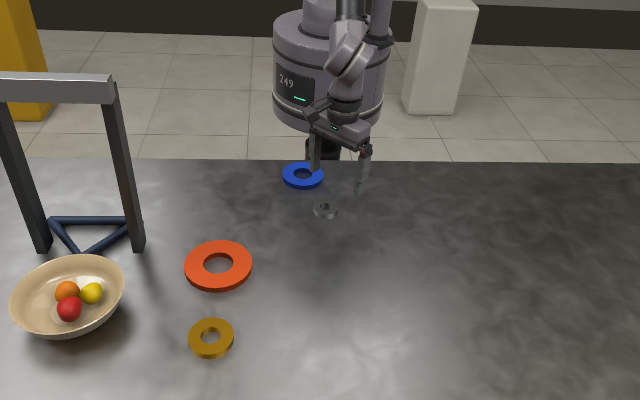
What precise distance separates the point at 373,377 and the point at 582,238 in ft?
2.033

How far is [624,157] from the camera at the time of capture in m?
3.194

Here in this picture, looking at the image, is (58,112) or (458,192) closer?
(458,192)

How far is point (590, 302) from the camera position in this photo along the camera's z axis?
0.997 metres

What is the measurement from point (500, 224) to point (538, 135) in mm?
2442

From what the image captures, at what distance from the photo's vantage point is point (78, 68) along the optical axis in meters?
3.670

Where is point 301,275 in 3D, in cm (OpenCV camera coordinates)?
(-3.6, 14.7, 100.4)

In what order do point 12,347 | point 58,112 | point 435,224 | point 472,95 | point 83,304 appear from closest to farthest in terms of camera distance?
point 12,347 → point 83,304 → point 435,224 → point 58,112 → point 472,95

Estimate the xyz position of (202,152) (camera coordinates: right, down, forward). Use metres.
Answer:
(-0.667, -0.270, 2.932)

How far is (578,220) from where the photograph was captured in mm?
1198

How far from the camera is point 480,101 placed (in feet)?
12.058

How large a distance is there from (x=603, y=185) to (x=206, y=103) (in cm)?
260.7

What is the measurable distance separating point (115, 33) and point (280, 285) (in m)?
3.919

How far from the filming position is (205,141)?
302.5 cm

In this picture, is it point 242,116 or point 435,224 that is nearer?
point 435,224

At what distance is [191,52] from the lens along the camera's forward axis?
4.019m

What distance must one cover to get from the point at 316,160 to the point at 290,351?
16.62 inches

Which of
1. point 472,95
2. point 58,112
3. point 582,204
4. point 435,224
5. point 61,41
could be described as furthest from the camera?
point 61,41

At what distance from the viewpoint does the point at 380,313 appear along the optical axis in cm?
94.2

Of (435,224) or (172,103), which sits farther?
(172,103)

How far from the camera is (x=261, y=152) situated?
297.2 centimetres

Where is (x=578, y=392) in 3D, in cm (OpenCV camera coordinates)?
(42.0, 31.3, 84.0)

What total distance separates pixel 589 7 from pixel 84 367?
6.285m
